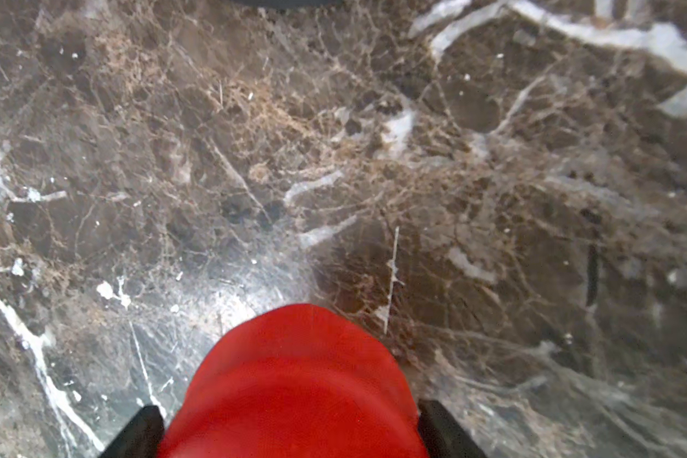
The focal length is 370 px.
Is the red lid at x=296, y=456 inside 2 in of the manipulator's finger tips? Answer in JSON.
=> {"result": true}
